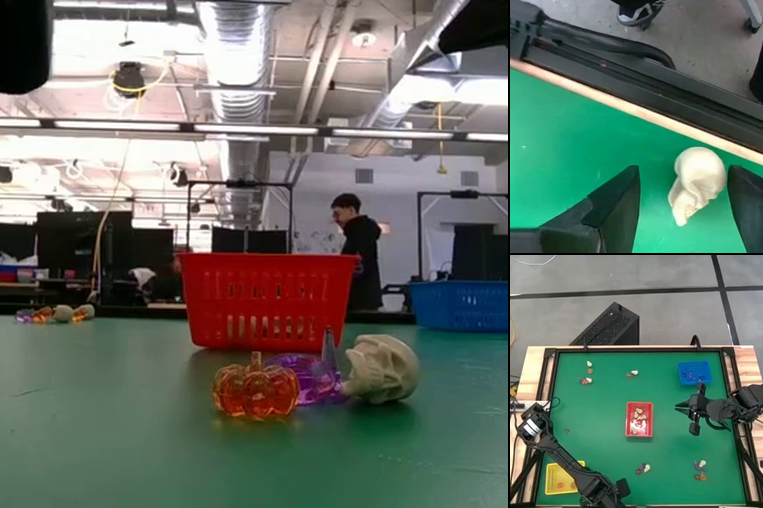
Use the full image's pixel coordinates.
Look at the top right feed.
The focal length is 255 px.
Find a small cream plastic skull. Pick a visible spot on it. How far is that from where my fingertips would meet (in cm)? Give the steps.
Where the fingertips would meet: at (684, 178), depth ≈ 11.0 cm
Small cream plastic skull: at (699, 179), depth ≈ 9.8 cm
Ahead = object depth − fingertip depth = 9.8 − 11.0 = -1.2 cm
Right of the fingertips ≈ 0.5 cm
Down from the fingertips ≈ -0.1 cm
Total distance = √(ahead² + right² + down²) = √((-1.2)² + 0.5² + (-0.1)²) = 1.3 cm
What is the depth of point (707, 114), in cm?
10.4
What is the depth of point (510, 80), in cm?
10.7
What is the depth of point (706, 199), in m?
0.100
